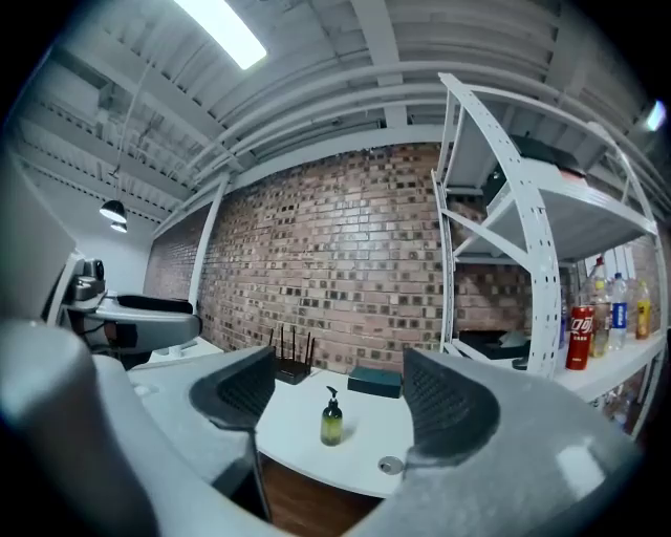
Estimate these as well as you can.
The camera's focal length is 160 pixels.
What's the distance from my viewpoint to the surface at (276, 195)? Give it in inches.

about 50.8 inches

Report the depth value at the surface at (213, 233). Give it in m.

about 1.598 metres

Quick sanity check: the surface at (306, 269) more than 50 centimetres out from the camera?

yes

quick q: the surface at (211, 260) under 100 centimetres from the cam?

no

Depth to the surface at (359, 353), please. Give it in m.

about 0.791 metres

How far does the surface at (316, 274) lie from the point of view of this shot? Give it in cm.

about 98.3 centimetres

